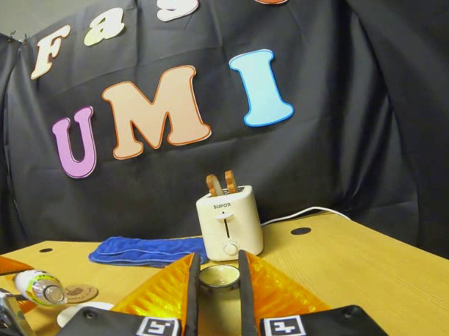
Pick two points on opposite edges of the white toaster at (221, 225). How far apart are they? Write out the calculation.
Real span ≈ 13.1 cm
Opposite edges: (201, 230), (258, 217)
Span in pixels = sqrt((258 - 201)^2 + (230 - 217)^2) = 58 px
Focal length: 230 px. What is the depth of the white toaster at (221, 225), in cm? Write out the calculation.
Depth = focal length * real span / span in pixels = 230 * 13.1 / 58 = 51.9 cm
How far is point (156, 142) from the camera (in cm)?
84.7
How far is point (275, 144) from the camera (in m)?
0.768
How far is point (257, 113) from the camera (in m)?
0.806
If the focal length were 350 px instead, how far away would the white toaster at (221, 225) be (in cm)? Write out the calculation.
Depth = focal length * real span / span in pixels = 350 * 13.1 / 58 = 79.1 cm
